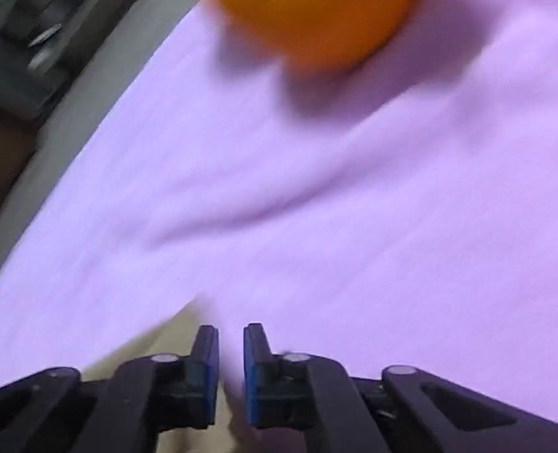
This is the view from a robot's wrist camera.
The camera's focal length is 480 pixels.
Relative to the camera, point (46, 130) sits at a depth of 2.003m.
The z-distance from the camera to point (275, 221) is 0.224m.
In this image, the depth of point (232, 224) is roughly 0.244m.
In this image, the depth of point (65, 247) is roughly 0.380m.
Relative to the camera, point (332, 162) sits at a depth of 0.211m.
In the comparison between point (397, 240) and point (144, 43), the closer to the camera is point (397, 240).
